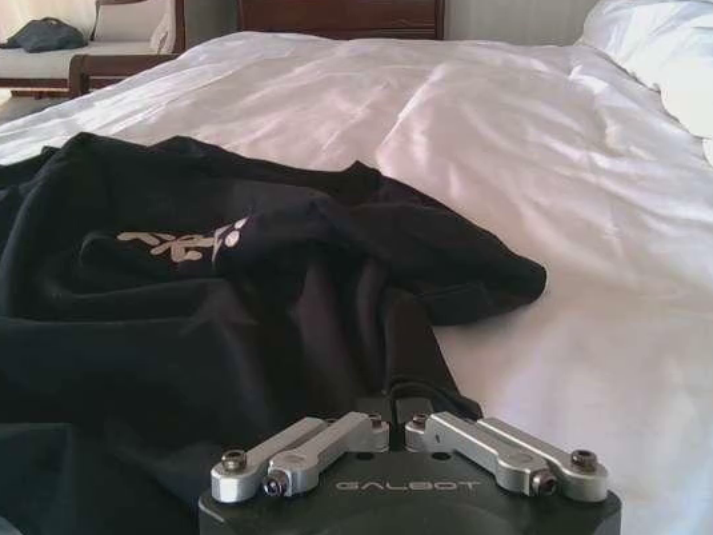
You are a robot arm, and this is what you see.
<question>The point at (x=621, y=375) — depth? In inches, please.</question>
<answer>11.1 inches</answer>
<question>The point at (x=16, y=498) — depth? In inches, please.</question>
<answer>8.6 inches</answer>
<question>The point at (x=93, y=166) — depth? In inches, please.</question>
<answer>22.2 inches</answer>
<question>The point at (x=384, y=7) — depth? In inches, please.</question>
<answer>105.4 inches</answer>
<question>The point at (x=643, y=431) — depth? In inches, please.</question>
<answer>9.8 inches</answer>
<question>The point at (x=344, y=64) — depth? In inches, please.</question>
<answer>42.7 inches</answer>
